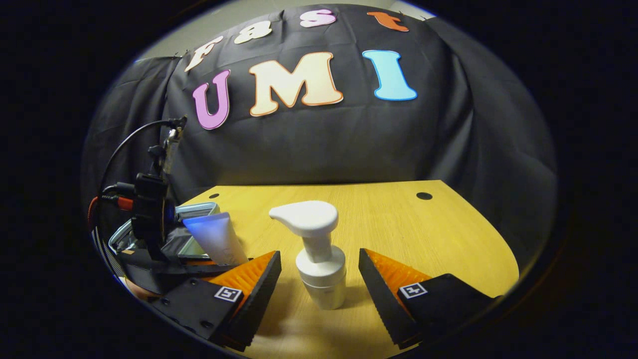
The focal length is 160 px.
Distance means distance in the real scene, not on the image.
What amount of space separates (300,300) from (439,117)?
0.79m

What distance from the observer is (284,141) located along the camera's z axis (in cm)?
60.1

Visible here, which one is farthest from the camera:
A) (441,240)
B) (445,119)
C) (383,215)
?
(445,119)

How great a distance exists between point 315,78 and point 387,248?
2.183ft

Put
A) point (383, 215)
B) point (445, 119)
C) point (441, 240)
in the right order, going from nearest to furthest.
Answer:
point (441, 240) < point (383, 215) < point (445, 119)

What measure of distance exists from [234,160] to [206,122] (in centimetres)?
28.4

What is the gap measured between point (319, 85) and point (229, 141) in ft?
1.58

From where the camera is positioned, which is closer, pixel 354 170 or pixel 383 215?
pixel 383 215

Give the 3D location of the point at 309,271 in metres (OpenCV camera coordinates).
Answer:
(-0.008, 0.083, 0.115)

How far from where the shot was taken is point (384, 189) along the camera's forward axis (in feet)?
1.79

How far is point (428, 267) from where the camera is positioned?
0.20 m

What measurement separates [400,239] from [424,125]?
508mm

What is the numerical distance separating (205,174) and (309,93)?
72.6 centimetres

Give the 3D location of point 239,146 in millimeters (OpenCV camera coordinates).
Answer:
(-354, -191, 634)

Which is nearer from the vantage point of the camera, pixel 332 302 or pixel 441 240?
pixel 332 302

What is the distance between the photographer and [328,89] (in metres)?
0.50

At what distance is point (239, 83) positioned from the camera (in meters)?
0.52

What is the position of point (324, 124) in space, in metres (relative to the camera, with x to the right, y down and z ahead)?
(0.021, -0.250, 0.554)

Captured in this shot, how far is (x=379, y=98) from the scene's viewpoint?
0.48m

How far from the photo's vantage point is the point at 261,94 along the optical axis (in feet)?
1.74

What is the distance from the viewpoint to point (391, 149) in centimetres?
55.4

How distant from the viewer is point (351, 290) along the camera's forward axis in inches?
7.45
